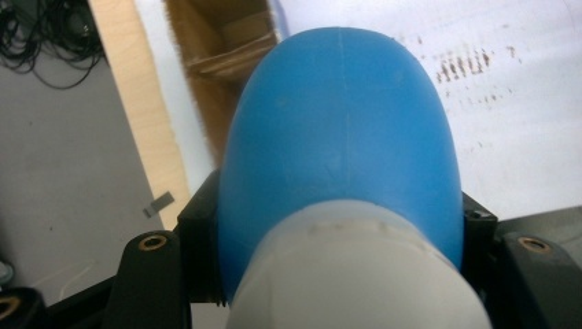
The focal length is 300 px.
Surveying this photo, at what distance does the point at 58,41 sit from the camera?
1.167 meters

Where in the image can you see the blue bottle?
[343, 137]

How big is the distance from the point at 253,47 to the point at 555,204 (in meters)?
0.484

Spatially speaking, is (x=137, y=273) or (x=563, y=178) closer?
(x=137, y=273)

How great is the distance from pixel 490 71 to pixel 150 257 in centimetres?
49.6

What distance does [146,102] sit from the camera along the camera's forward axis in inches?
19.92

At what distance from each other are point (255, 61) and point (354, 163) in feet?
1.019

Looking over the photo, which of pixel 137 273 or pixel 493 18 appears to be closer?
pixel 137 273

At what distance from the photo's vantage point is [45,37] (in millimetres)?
1166

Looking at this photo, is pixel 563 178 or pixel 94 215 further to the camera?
pixel 94 215

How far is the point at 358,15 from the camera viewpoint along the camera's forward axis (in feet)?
1.402

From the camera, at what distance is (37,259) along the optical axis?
4.466 feet

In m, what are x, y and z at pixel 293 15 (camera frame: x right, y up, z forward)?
(0.003, 0.221, 0.439)

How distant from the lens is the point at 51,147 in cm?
126.3

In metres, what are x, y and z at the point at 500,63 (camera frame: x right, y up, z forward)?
(0.294, 0.142, 0.415)

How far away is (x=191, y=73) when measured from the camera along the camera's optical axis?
1.035 feet

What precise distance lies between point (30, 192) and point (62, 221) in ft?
0.621

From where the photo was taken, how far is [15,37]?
3.888 ft
